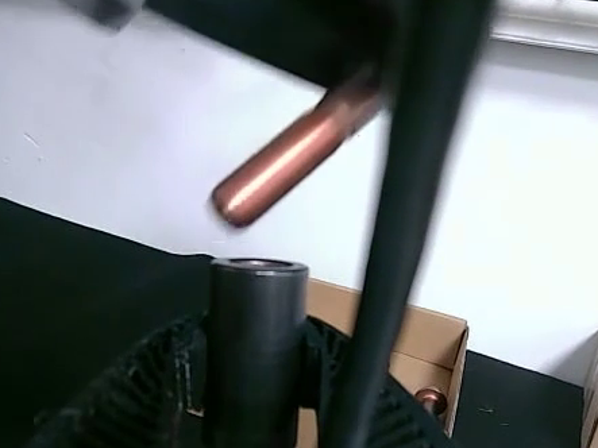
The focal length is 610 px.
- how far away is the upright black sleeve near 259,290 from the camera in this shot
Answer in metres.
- 0.108 metres
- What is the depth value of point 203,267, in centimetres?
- 57.1 centimetres
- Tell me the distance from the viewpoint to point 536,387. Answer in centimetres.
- 46.1 centimetres
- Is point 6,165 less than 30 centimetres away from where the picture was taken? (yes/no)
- No
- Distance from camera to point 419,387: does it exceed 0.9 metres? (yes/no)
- No
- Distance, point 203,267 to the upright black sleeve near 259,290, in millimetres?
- 471 millimetres
